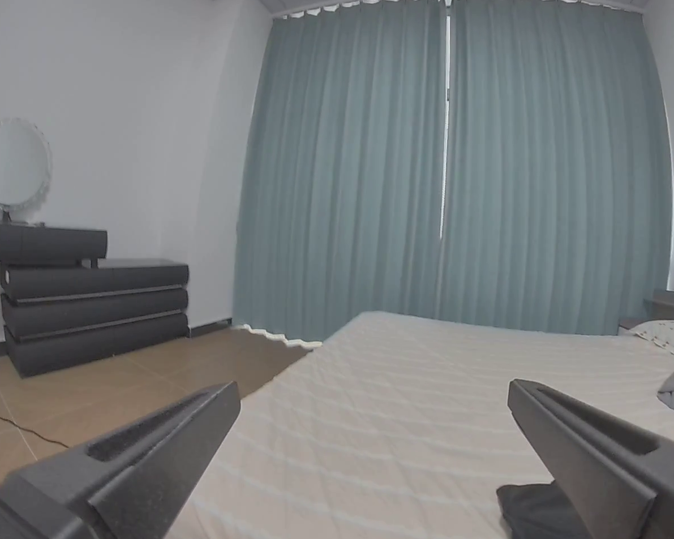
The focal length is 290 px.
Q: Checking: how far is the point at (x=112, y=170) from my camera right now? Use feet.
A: 5.6
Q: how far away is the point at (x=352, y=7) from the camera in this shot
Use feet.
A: 6.4
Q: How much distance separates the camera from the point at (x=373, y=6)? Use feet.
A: 6.2
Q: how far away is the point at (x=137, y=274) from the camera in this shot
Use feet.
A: 5.5
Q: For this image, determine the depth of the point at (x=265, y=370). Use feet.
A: 5.8
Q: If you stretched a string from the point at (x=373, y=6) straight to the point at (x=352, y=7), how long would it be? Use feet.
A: 0.6
